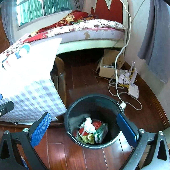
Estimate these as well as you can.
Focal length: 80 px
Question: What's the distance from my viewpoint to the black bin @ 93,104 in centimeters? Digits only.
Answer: 40.2

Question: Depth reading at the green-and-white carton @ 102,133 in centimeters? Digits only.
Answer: 35.6

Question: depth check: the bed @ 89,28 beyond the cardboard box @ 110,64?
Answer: No

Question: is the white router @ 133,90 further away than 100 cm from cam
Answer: No

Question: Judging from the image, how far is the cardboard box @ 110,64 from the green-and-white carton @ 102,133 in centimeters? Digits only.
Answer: 79.1

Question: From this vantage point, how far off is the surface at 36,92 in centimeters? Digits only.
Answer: 20.4

